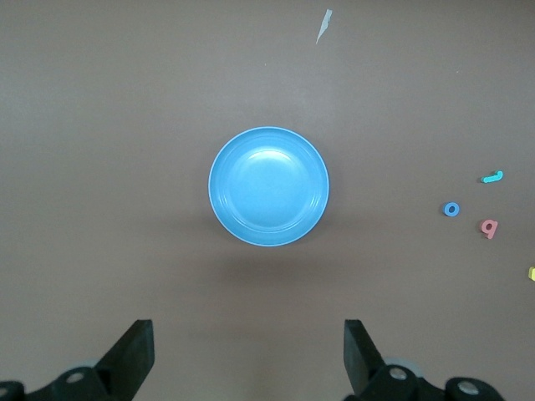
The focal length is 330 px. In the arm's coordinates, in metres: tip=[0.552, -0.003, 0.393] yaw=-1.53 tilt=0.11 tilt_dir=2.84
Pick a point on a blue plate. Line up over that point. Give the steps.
Blue plate: at (268, 183)
Going straight down, the gripper lands at: (272, 196)
Gap right in the image ≈ -0.005 m
Gap up in the image ≈ 0.023 m
Image right, in the arm's axes = (cos(yaw), sin(yaw)) = (cos(-1.53), sin(-1.53)) = (0.041, -0.999)
Image up, in the arm's axes = (-sin(yaw), cos(yaw)) = (0.999, 0.041)
Move = gap right × image right + gap up × image up = -0.005 × (0.041, -0.999) + 0.023 × (0.999, 0.041) = (0.023, 0.006) m
Target = tip + move = (0.552, -0.003) + (0.023, 0.006) = (0.575, 0.003) m
Distance to move = √(0.023² + 0.006²) = 0.024 m
Lined up to begin with (within 0.02 m)? 0.024 ≥ 0.02, so no
